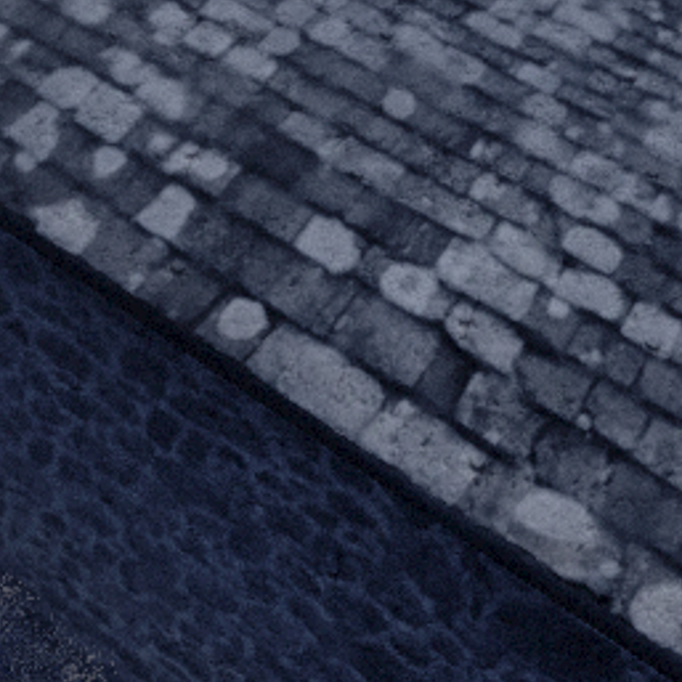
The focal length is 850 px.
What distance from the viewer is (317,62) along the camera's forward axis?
5212mm

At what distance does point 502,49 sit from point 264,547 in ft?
10.7

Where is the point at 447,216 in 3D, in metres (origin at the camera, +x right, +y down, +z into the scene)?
(0.61, -0.71, 4.74)

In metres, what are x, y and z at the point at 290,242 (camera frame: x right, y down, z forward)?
(-0.26, -0.57, 4.81)

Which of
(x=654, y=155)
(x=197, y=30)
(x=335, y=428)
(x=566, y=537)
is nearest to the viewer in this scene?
(x=566, y=537)

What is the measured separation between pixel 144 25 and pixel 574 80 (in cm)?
278

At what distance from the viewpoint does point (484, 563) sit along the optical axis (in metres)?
4.47

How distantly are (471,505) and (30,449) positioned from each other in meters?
3.06

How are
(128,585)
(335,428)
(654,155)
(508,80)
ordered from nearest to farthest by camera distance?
(335,428) → (654,155) → (508,80) → (128,585)

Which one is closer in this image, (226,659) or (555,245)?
(555,245)

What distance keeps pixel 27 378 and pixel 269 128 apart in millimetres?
2139

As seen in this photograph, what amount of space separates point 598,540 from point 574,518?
0.46ft

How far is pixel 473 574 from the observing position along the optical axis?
452cm

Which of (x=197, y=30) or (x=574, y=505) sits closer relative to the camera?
(x=574, y=505)

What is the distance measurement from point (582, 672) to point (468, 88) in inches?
126

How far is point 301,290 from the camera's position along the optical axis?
4.70 m

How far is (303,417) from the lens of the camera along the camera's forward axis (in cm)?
450

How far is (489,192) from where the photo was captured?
4750 mm

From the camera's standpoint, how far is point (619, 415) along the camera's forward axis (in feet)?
13.9

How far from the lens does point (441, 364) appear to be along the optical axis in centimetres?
446

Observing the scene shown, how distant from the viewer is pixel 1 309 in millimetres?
5675

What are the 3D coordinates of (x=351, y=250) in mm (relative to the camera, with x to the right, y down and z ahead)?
(74, -515, 4743)
